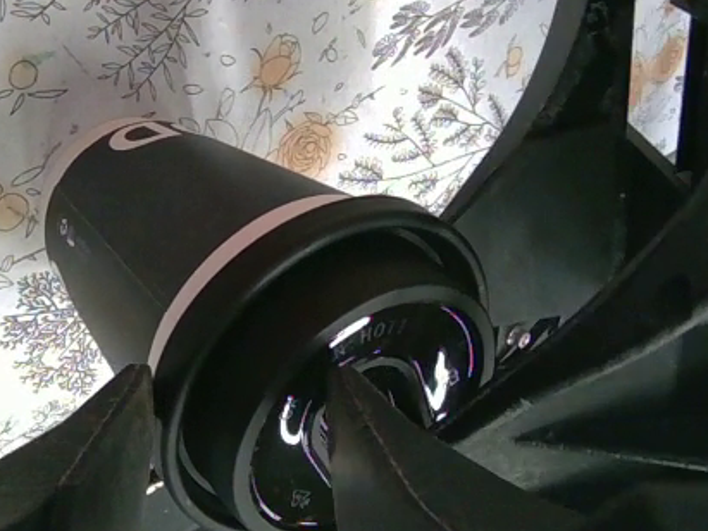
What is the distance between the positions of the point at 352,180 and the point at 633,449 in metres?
0.180

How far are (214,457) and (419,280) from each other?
5.3cm

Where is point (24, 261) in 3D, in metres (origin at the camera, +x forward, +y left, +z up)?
(0.225, 0.105, 0.001)

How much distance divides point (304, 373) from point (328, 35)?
0.165m

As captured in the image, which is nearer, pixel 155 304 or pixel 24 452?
pixel 24 452

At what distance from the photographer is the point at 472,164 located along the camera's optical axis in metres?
0.363

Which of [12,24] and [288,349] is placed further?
[12,24]

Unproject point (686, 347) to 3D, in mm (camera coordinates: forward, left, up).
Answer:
(151, -63, -16)

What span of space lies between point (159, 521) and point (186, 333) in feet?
0.714

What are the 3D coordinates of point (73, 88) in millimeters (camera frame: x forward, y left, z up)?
(212, 84, 53)

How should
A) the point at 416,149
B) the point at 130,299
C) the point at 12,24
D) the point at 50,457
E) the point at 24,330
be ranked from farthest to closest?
the point at 416,149 > the point at 24,330 > the point at 12,24 > the point at 130,299 > the point at 50,457

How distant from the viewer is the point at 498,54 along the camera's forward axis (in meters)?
0.340

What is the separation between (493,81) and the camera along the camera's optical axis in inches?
13.61

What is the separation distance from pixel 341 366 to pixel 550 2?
0.263m

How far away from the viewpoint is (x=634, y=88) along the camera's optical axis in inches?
17.07

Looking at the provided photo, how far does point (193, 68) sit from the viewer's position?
237 mm

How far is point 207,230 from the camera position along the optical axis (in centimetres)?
15.6

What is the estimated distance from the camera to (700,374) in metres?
0.155

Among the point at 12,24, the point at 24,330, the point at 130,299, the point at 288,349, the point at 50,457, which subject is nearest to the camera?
the point at 50,457

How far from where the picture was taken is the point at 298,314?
0.456 ft

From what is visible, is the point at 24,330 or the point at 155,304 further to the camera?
the point at 24,330

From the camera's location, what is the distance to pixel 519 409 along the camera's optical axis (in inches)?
6.08

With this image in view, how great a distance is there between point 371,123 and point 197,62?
0.089 metres
